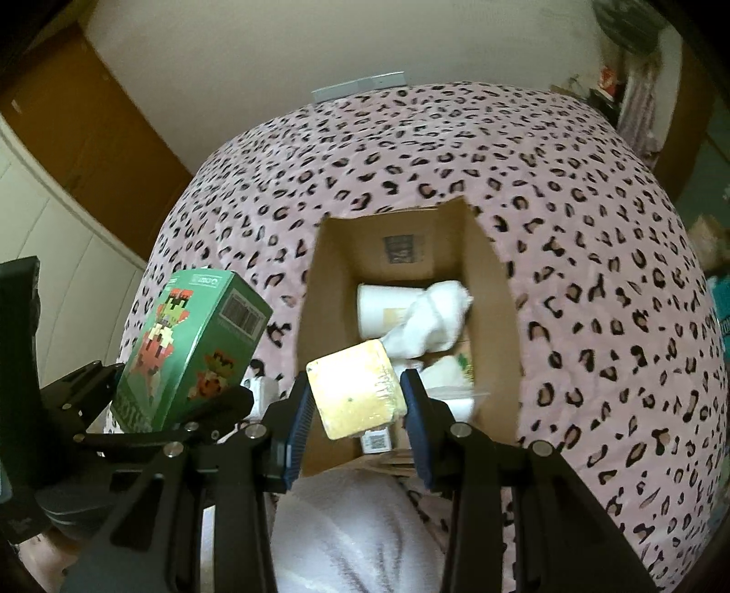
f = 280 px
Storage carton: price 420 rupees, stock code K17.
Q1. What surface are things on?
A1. They are on a pale pink fabric with a dark leopard-spot print, possibly a bed.

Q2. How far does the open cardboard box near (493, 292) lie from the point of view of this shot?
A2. 22.5 centimetres

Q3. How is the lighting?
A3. The light is uneven, with dim corners and a bright, washed-out yellow block.

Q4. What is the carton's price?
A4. 420 rupees

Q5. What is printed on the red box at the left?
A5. The box is green, with pixel-style figures on it.

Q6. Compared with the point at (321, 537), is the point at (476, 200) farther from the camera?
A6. yes

